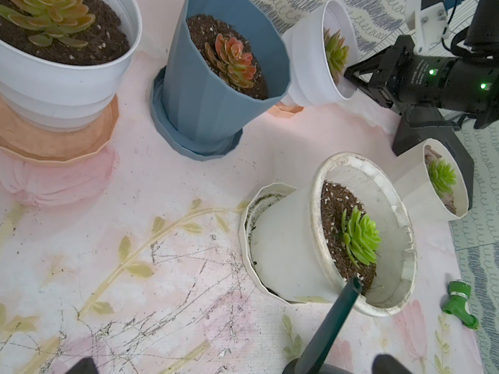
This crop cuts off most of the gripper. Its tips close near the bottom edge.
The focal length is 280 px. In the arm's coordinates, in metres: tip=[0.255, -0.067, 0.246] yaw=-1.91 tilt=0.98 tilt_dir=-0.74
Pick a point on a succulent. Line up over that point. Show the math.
Succulent: at (234, 63)
Spot straight below the gripper: (120, 351)
Offset right in the image ≈ 0.062 m
Offset up in the image ≈ 0.275 m
Image right, in the arm's axes = (cos(yaw), sin(yaw)) = (cos(-1.91), sin(-1.91)) = (-0.333, -0.943)
Image up, in the arm's axes = (-sin(yaw), cos(yaw)) = (0.943, -0.333)
Move = offset right · image right + offset up · image up = 0.062 · (-0.333, -0.943) + 0.275 · (0.943, -0.333) = (0.239, -0.150) m
Goal = tip + move = (0.255, -0.067) + (0.239, -0.150) = (0.494, -0.217) m
Length of the move = √(0.239² + (-0.150)²) = 0.282 m
Already lined up (within 0.02 m)? 0.282 ≥ 0.02, so no
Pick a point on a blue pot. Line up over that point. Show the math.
Blue pot: at (209, 112)
Spot straight below the gripper: (120, 351)
Offset right in the image ≈ 0.045 m
Offset up in the image ≈ 0.224 m
Image right, in the arm's axes = (cos(yaw), sin(yaw)) = (cos(-1.91), sin(-1.91)) = (-0.333, -0.943)
Image up, in the arm's axes = (-sin(yaw), cos(yaw)) = (0.943, -0.333)
Move = offset right · image right + offset up · image up = 0.045 · (-0.333, -0.943) + 0.224 · (0.943, -0.333) = (0.196, -0.117) m
Goal = tip + move = (0.255, -0.067) + (0.196, -0.117) = (0.451, -0.184) m
Length of the move = √(0.196² + (-0.117)²) = 0.228 m
Already lined up (within 0.02 m)? 0.228 ≥ 0.02, so no
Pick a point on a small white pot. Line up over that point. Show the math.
Small white pot: at (57, 94)
Spot straight below the gripper: (120, 351)
Offset right in the image ≈ -0.089 m
Offset up in the image ≈ 0.180 m
Image right, in the arm's axes = (cos(yaw), sin(yaw)) = (cos(-1.91), sin(-1.91)) = (-0.333, -0.943)
Image up, in the arm's axes = (-sin(yaw), cos(yaw)) = (0.943, -0.333)
Move = offset right · image right + offset up · image up = -0.089 · (-0.333, -0.943) + 0.180 · (0.943, -0.333) = (0.199, 0.024) m
Goal = tip + move = (0.255, -0.067) + (0.199, 0.024) = (0.454, -0.043) m
Length of the move = √(0.199² + 0.024²) = 0.200 m
Already lined up (within 0.02 m)? 0.200 ≥ 0.02, so no
